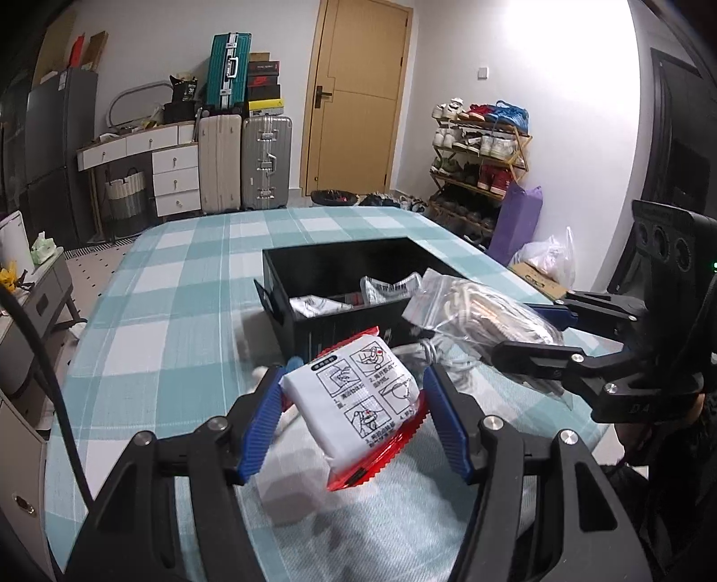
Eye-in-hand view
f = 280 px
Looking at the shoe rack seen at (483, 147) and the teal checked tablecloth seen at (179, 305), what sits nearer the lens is the teal checked tablecloth.
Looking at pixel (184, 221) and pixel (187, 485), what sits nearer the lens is pixel (187, 485).
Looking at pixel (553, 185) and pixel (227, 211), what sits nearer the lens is pixel (553, 185).
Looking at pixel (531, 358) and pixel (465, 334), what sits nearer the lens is pixel (531, 358).
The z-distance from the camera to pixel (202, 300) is 29.4 cm.
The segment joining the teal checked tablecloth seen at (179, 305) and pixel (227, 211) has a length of 175.3 cm.
